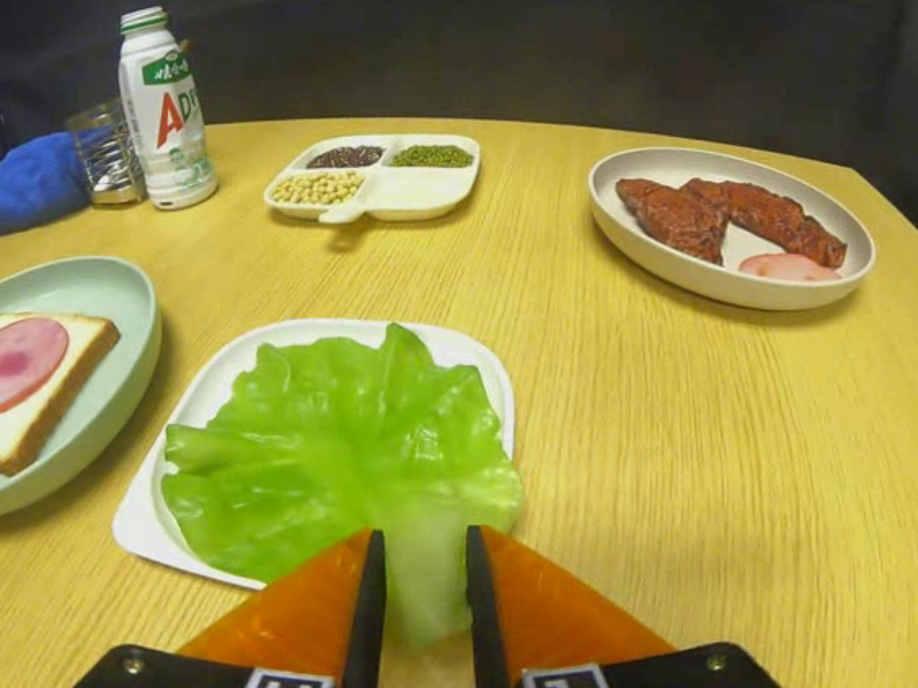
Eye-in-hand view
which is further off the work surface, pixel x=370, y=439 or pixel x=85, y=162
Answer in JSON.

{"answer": "pixel x=85, y=162"}

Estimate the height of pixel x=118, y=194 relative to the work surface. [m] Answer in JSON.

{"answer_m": 0.022}

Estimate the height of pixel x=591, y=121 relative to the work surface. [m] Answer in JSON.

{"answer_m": 0.016}

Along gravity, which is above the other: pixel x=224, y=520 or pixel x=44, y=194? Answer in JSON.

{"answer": "pixel x=44, y=194"}

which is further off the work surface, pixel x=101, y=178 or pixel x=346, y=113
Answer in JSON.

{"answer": "pixel x=101, y=178"}

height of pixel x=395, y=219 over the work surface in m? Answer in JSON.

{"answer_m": 0.000}

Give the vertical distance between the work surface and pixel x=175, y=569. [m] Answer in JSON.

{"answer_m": 0.000}

